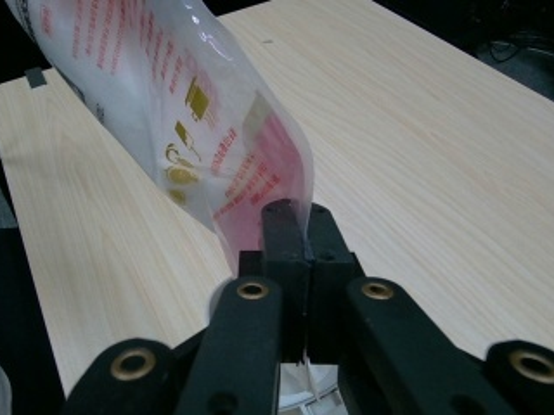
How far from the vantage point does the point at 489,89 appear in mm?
487

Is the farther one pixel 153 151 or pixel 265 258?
pixel 153 151

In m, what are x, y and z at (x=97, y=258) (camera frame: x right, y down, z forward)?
(-0.161, 0.046, 0.329)

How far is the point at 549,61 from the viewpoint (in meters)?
1.637

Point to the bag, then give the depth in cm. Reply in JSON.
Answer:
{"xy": [187, 121], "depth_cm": 12.9}

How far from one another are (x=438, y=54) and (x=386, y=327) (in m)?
0.565

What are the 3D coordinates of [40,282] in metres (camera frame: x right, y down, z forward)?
(-0.205, 0.065, 0.315)

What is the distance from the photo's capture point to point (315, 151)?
0.415m

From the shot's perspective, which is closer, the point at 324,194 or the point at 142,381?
the point at 142,381

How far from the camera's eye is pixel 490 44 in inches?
64.81

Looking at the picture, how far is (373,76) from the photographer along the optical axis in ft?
1.640

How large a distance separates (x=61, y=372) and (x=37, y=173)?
0.221 m

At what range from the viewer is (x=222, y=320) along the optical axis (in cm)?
6.3

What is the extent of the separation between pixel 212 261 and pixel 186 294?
0.036 m

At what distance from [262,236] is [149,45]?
72 millimetres

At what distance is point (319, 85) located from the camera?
1.598ft

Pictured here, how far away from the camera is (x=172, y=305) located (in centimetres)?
30.5

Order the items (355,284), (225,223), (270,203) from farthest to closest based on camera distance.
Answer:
1. (225,223)
2. (270,203)
3. (355,284)
